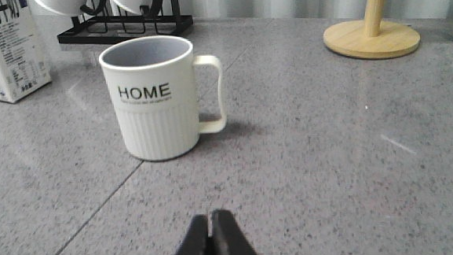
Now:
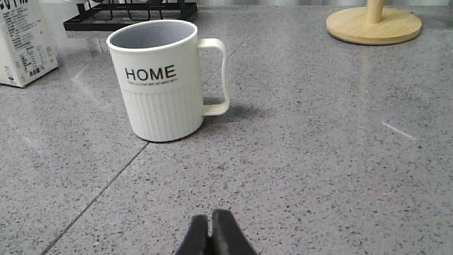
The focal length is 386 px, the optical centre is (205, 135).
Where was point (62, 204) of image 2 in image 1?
[52, 227]
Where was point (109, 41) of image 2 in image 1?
[101, 58]
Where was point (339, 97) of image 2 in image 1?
[338, 113]
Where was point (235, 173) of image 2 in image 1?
[233, 194]
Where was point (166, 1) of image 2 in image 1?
[161, 13]
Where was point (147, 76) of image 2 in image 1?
[140, 95]
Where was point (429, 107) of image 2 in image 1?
[431, 124]
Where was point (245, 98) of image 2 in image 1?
[242, 114]
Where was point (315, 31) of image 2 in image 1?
[312, 44]
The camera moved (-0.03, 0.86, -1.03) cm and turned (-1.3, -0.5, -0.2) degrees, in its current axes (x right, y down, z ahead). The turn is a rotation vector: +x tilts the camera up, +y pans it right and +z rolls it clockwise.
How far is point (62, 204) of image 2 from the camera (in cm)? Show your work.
Same point in image 1: (52, 227)
Lens distortion: small
Corrected for the turn = (52, 227) rotated by (1.3, 0.5, 0.2) degrees = (56, 217)
Disparity in y = 217 − 204 = 13 px
Pixels from centre = 217 − 135 = 82 px
Depth = (focal length × move down − pixels from centre × move ahead) / disparity = (386 × 0.86 − 82 × (-1.03)) / 13 = (331.96 − (-84.46)) / 13 = 416.42 / 13 = 32.0 cm
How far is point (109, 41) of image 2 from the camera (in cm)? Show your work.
Same point in image 1: (101, 58)
Lens distortion: small
Corrected for the turn = (101, 58) rotated by (1.3, 0.5, 0.2) degrees = (104, 49)
Disparity in y = 49 − 41 = 8 px, too small to triangulate
Depth ≈ 34.7 cm
